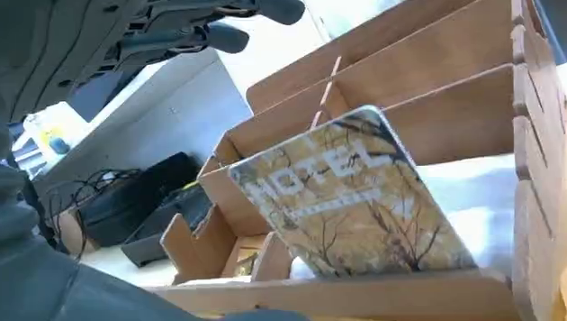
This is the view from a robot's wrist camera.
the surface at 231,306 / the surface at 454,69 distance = 150 millimeters.
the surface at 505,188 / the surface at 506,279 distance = 44 millimeters.
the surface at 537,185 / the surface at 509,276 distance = 28 millimeters.
